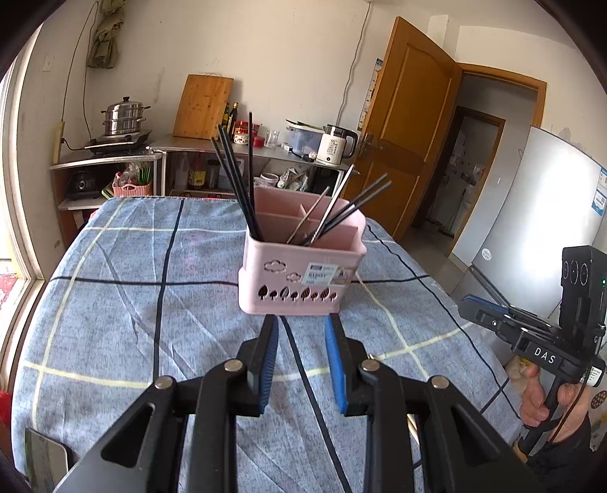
Need to know how much deeper the steel counter at pixel (241, 150) is than the pink utensil caddy at pixel (299, 276). Report lengths in meters. Tell me briefly.
0.845 m.
What depth does the camera see the wooden door at pixel (410, 126) at? Report lengths in meters. Tell me briefly.
About 1.339 m from the camera.
Who's closer to the camera, the blue checked tablecloth at pixel (113, 288) or the steamer pot at pixel (122, 121)? Tell me briefly.
The blue checked tablecloth is nearer the lens.
